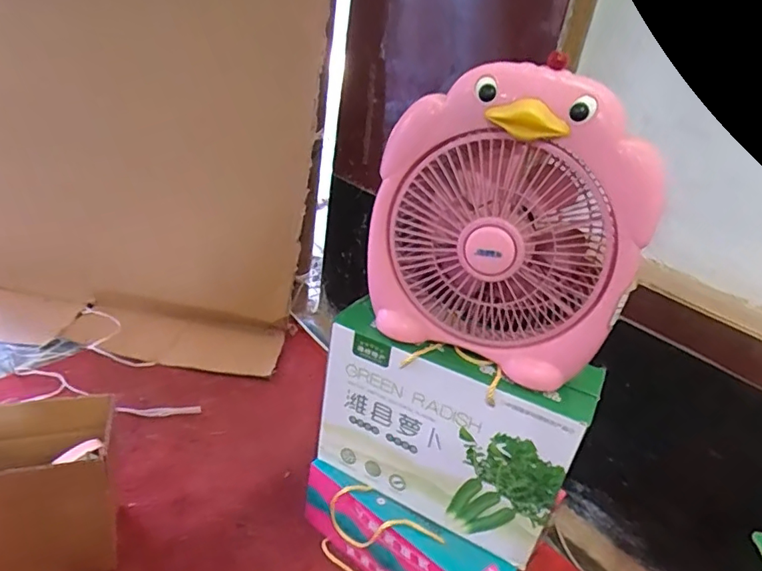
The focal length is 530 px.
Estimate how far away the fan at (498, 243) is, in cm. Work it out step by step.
Edge pixels: (551, 54), (551, 391)
Actual span ~ 42.0 cm
Span in the image = 391 - 54 = 337 px
Depth = focal length * actual span / span in the image = 530 * 42.0 / 337 = 66.1 cm
